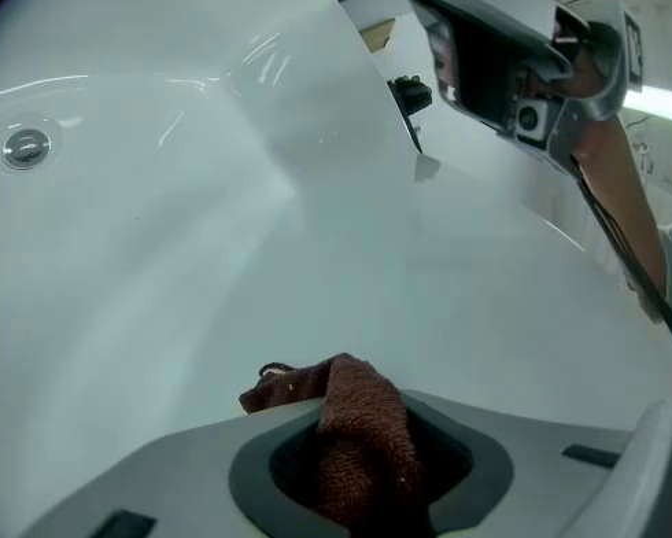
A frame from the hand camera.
ok so the surface at (454, 136) and the surface at (410, 142), which one is further away from the camera in this shot
surface at (454, 136)
How far back from the lens is the surface at (410, 124) in meters? Digits only.
1.291
Does the surface at (418, 427) fall at a range of less than 0.1 metres from the camera? Reply YES or NO.
YES
The surface at (331, 166) is how far from the camera in meters? Digits only.
0.543
What's the camera depth reading for the surface at (414, 120) in meters? Digits only.
1.494
From this vantage point, how far off is the surface at (344, 174) in meters? Digits only.
0.536
Please estimate how far the surface at (410, 142) lies from the surface at (418, 427). [meters] Digits only.
0.665
